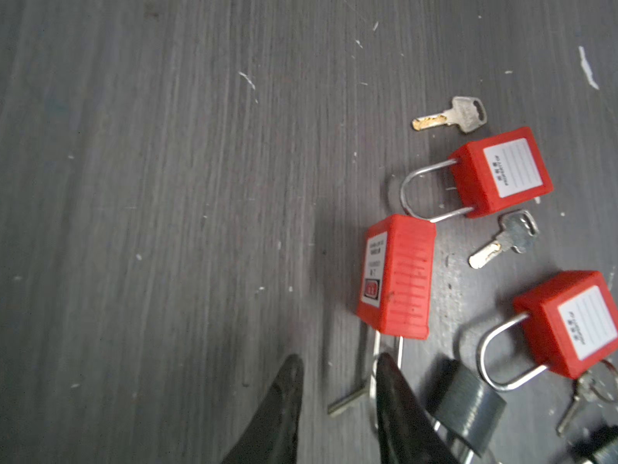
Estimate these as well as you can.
**What is the distance between the camera and pixel (226, 447) in centimetres?**
around 12.5 cm

**distance camera pixel (550, 405)
I need it in centimetres.**
around 13.6 cm

**Pixel (52, 299) or pixel (381, 106): which one is nearer the camera?**
pixel (52, 299)

**Please report the distance between the lens and pixel (40, 410). I need it in centimetres.**
around 12.4 cm

**What's the distance from my viewpoint to pixel (47, 417) in centimetres?**
around 12.4 cm

**Pixel (240, 287) and pixel (52, 299): distance in centimetres?**
around 7.9 cm

**quick q: pixel (240, 287) under 7.1 cm from the cam?**
no

**Any idea how far pixel (550, 405) is from pixel (381, 106) in centimetres?**
around 18.9 cm

